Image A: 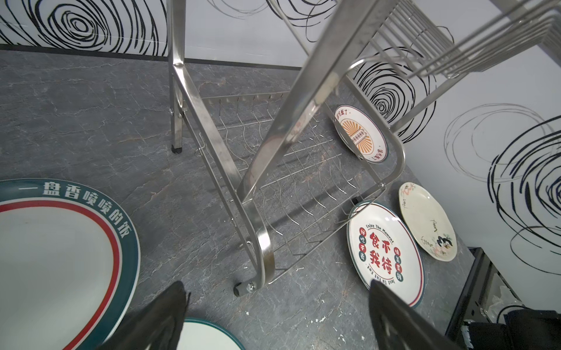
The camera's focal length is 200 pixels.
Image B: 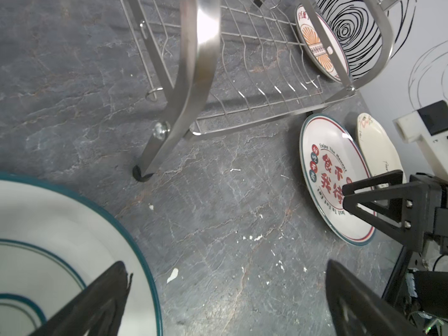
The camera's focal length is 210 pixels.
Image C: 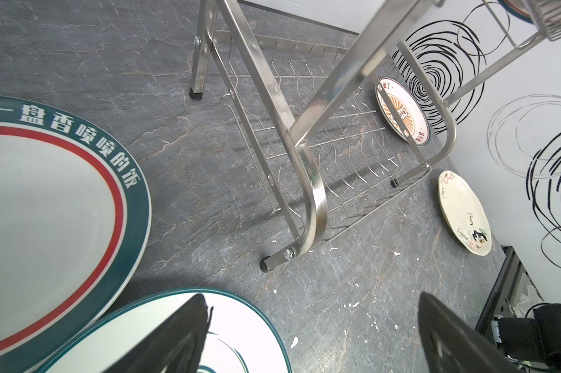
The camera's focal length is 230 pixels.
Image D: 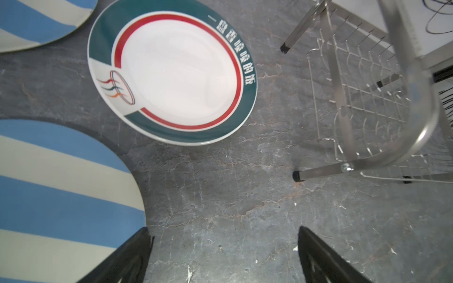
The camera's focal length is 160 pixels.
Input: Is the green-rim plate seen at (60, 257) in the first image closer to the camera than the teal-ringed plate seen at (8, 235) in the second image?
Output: No.
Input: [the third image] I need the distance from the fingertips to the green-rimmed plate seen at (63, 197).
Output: 0.235 metres.
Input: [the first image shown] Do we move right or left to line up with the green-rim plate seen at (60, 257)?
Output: Left.
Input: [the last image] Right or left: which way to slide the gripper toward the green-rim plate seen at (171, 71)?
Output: Left.
